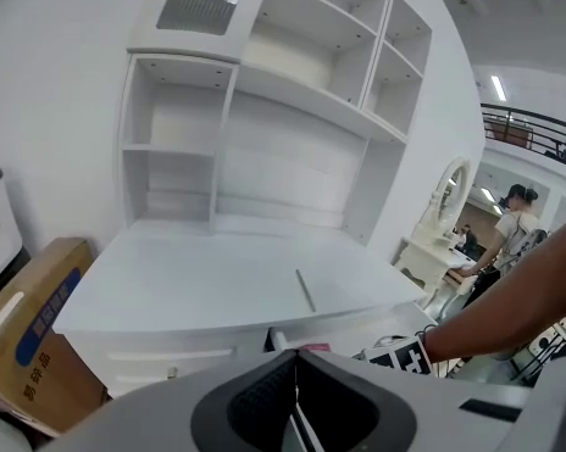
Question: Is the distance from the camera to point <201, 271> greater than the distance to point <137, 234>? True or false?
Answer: False.

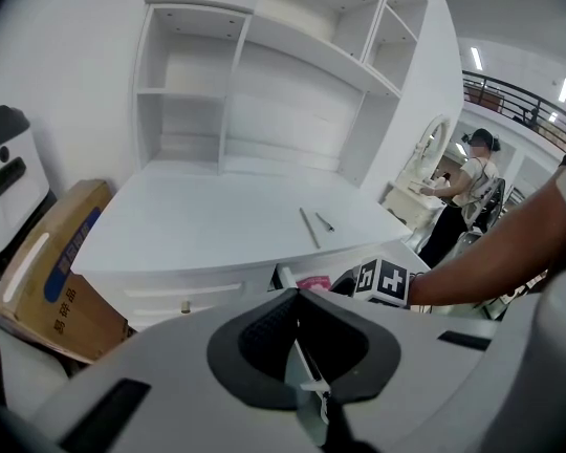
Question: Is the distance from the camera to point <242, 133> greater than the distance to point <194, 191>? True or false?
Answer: True.

